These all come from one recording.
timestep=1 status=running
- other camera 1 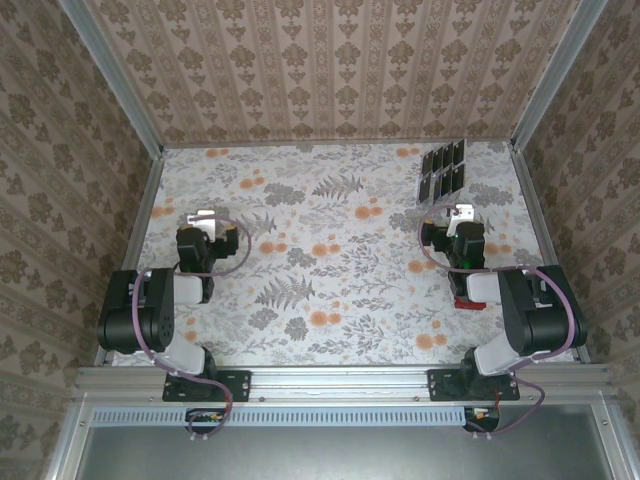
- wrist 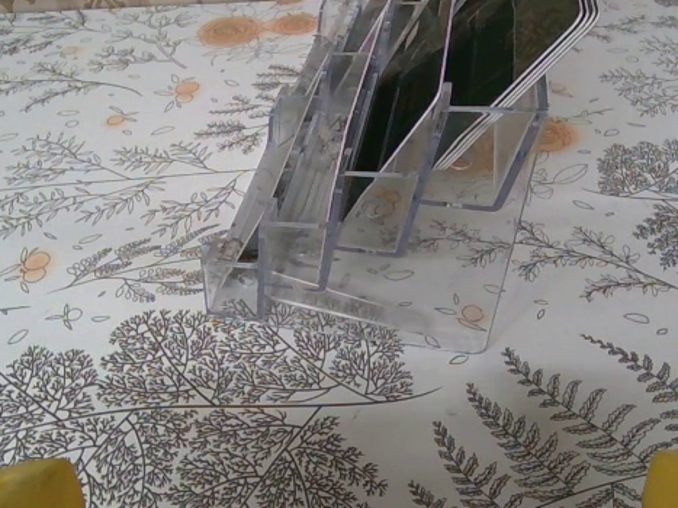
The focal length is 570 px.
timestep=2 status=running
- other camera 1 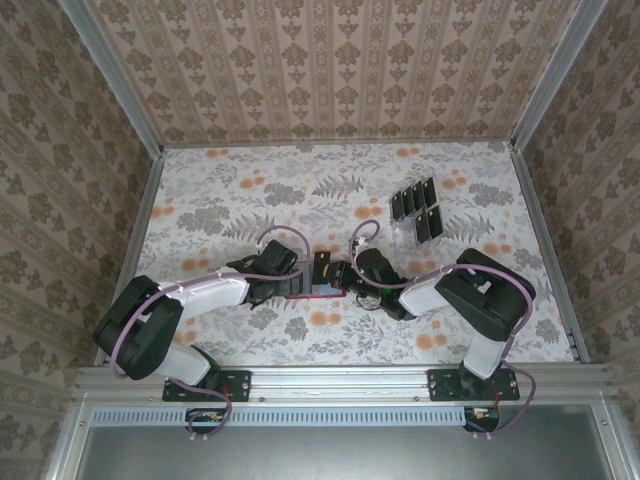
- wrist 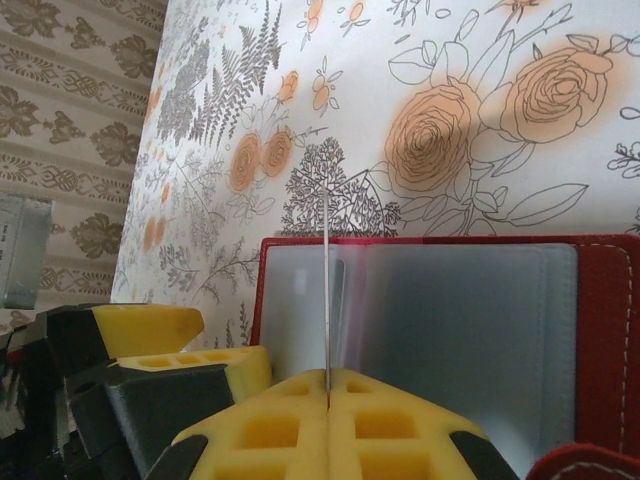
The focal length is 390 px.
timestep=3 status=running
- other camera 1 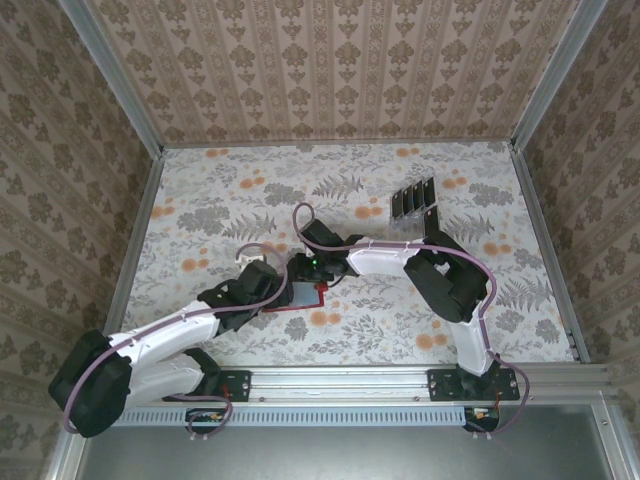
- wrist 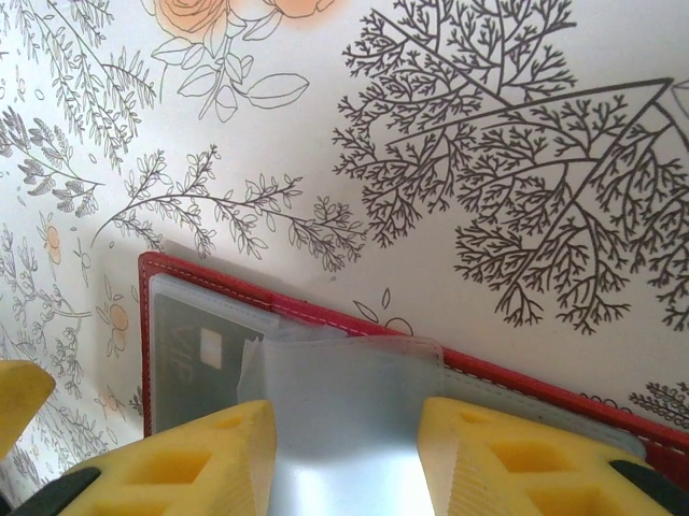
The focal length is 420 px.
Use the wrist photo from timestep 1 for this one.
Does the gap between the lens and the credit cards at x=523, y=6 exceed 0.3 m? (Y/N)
N
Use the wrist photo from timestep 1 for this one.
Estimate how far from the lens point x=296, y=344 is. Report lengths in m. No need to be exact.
0.20 m
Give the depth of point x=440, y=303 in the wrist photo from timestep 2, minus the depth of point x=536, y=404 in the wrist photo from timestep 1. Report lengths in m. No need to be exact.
-0.08 m
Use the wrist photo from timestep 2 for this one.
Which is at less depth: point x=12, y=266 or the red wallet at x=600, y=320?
the red wallet at x=600, y=320
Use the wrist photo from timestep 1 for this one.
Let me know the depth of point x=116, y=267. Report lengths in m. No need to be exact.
0.23 m
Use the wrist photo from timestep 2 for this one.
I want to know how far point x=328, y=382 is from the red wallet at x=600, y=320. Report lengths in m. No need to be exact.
0.05 m
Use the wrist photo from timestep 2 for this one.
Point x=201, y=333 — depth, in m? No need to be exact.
0.26 m
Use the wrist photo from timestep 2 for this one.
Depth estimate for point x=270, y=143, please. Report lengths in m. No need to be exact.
0.23 m
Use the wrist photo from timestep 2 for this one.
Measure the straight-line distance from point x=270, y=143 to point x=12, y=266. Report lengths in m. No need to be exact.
0.14 m
